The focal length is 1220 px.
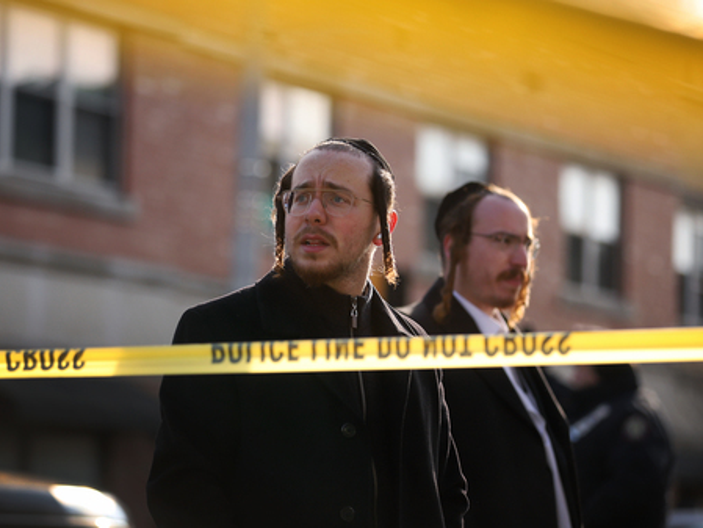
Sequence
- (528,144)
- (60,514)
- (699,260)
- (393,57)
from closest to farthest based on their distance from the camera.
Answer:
(60,514) < (393,57) < (528,144) < (699,260)

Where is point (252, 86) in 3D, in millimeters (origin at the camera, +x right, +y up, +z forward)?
(-993, 1782, 12318)

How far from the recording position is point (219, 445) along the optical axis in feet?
9.07

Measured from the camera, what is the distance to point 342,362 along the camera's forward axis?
2.91 meters

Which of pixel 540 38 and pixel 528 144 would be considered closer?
pixel 540 38

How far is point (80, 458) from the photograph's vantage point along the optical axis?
14.4 m

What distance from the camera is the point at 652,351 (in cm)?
296

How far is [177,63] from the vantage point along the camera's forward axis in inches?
611

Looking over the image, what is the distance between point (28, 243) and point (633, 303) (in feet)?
41.7

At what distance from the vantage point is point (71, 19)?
14582 mm

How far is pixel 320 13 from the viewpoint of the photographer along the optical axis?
47.2 feet

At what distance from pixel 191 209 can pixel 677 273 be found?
1193 cm

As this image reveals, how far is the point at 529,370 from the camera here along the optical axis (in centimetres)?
404

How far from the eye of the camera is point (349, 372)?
2.94 m

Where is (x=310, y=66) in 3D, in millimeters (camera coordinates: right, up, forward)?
(-565, 2738, 16972)

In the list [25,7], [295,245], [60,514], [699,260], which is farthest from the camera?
[699,260]

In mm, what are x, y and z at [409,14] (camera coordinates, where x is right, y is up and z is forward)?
(752, 3233, 15871)

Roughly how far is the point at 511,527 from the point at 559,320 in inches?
702

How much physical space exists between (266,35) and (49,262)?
3920 mm

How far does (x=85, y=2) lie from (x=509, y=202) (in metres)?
11.4

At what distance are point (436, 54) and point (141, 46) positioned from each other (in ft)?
14.5

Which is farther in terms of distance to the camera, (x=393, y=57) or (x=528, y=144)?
(x=528, y=144)

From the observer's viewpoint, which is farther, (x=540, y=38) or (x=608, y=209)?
(x=608, y=209)
